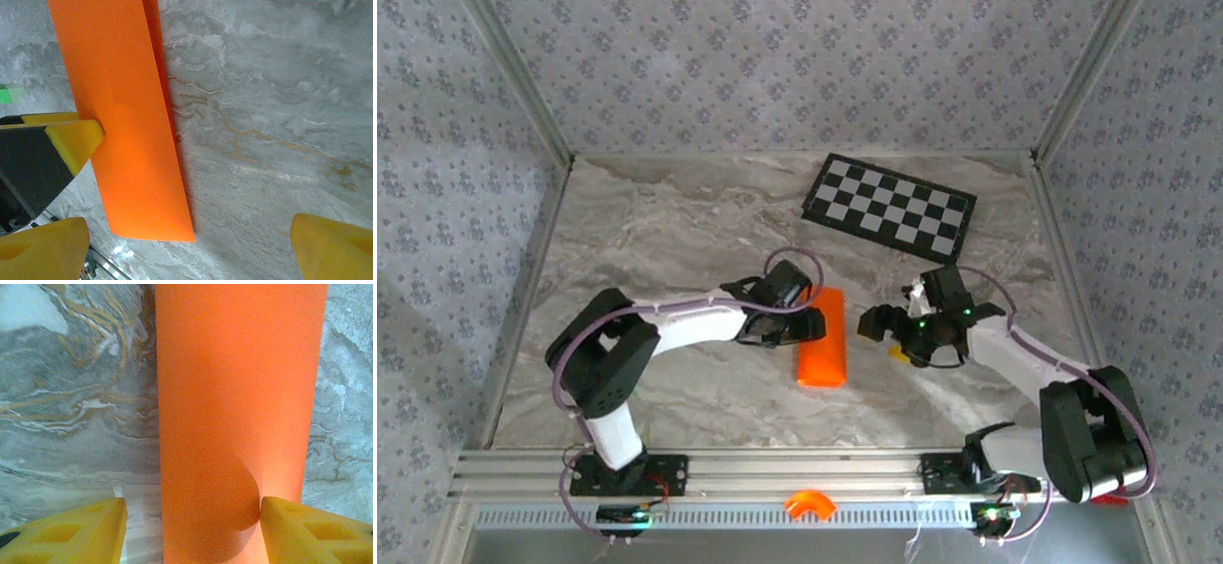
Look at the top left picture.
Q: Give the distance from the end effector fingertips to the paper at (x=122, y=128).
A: The gap is 3.9 inches.
